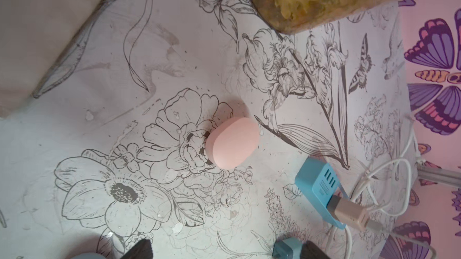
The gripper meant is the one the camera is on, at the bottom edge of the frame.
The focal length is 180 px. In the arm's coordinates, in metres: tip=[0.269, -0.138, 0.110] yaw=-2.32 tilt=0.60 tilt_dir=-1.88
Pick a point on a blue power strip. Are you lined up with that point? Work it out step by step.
Blue power strip: pixel (317, 181)
Where the gripper would land if lowered straight down: (174, 184)
Error right in the picture ≈ 0.196 m
Error up in the picture ≈ -0.028 m
Picture right, in the arm's axes = (cos(yaw), sin(yaw)) = (cos(-2.32), sin(-2.32)) = (-0.681, -0.732)
Picture up, in the arm's axes = (-sin(yaw), cos(yaw)) = (0.732, -0.681)
Move = error right × picture right + error up × picture up = 0.196 × (-0.681, -0.732) + (-0.028) × (0.732, -0.681) = (-0.154, -0.124) m
Target = tip + move = (0.269, -0.138) + (-0.154, -0.124) = (0.115, -0.262) m
Length of the move = √((-0.154)² + (-0.124)²) = 0.198 m
Lined up (within 0.02 m)? 0.198 ≥ 0.02, so no
